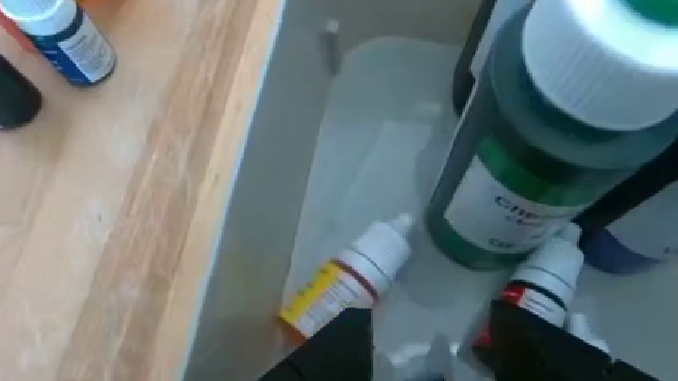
Required end-effector translation to the white cap at (620, 66) in cm?
Answer: 2.0 cm to the right / 5.5 cm up / 3.1 cm back
the move, not forward, that aims the claw at the small white-capped bottle at (352, 279) in cm?
Answer: 2.0 cm to the left / 0.1 cm up
Distance from the jaw tips to the small white-capped bottle at (352, 279) along the approach axis in cm?
Answer: 1.9 cm
